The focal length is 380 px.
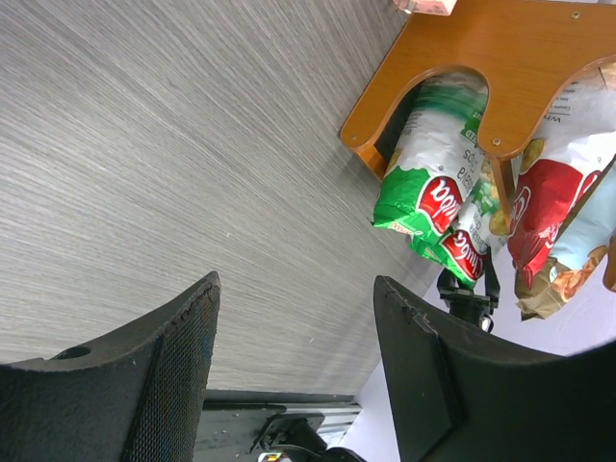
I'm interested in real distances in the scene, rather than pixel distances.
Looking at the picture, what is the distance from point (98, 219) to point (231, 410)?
352mm

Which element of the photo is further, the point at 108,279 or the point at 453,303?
the point at 453,303

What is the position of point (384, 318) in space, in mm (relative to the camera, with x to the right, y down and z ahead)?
(26, 29, 130)

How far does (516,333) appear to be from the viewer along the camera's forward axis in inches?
32.15

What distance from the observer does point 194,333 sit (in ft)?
0.362

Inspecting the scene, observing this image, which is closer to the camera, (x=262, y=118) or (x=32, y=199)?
(x=32, y=199)

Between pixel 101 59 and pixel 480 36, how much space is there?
1.080ft

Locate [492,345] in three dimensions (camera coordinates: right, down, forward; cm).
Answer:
(3.8, 2.3, 7.8)

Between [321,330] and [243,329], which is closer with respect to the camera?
[243,329]

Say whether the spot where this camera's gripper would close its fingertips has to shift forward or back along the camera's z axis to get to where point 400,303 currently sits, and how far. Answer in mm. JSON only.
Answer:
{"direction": "back", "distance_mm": 40}

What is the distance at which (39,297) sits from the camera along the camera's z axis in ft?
0.873

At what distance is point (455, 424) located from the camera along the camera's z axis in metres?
0.073

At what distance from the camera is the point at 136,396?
71 millimetres

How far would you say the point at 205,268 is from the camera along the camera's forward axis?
14.37 inches

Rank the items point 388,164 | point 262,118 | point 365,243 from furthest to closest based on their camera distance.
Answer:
point 365,243 > point 388,164 > point 262,118

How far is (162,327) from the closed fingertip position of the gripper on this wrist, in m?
0.068

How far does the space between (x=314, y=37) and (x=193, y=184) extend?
0.549 feet

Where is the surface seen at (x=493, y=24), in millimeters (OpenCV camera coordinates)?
(175, -198, 355)

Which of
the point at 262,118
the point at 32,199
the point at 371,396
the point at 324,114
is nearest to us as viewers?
the point at 32,199

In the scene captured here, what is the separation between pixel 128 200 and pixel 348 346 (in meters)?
0.522

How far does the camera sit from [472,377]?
66 millimetres

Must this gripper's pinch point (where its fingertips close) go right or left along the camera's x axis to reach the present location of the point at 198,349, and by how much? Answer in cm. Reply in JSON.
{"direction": "left", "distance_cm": 3.0}

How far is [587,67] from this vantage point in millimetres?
304

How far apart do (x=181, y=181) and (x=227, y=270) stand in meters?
0.117

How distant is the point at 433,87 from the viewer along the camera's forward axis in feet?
1.370

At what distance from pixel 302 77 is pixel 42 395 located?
0.339 m

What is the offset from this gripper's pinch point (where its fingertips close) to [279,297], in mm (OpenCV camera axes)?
(-33, 63, 323)
